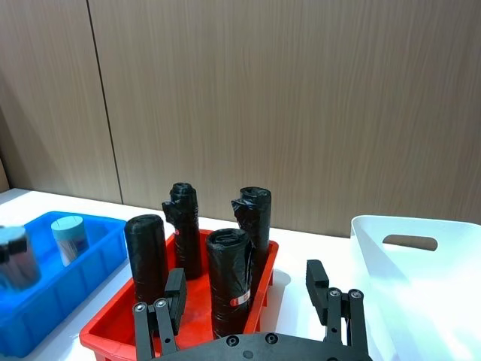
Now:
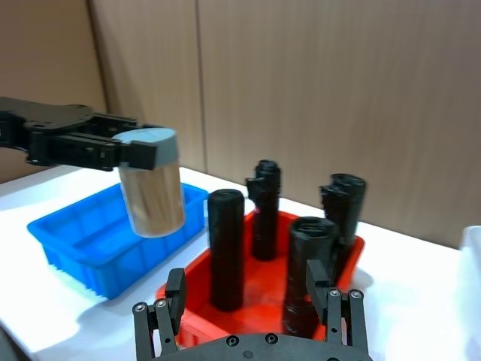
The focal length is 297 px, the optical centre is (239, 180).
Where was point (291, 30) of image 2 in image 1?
[190, 61]
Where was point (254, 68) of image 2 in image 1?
[159, 97]
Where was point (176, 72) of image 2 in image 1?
[77, 103]
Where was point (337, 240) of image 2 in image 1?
[250, 246]
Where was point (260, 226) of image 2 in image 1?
[182, 247]
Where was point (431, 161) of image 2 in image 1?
[321, 167]
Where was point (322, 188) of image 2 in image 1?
[233, 202]
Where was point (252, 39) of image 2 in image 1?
[154, 69]
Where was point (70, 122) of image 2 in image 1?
out of view
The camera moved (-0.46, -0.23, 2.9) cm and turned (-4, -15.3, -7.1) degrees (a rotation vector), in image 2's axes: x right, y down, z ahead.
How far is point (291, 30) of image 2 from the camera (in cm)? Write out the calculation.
Same point in image 1: (190, 61)
Lens distortion: small
Corrected for the turn = (190, 61) rotated by (4, 15.3, 7.1) degrees = (286, 36)
Disparity in y = 36 − 30 = 6 px, too small to triangulate
Depth ≈ 53.0 cm
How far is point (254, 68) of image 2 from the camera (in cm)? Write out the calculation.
Same point in image 1: (159, 97)
Lens distortion: small
Corrected for the turn = (159, 97) rotated by (4, 15.3, 7.1) degrees = (251, 73)
Disparity in y = 73 − 68 = 5 px, too small to triangulate
Depth ≈ 59.8 cm
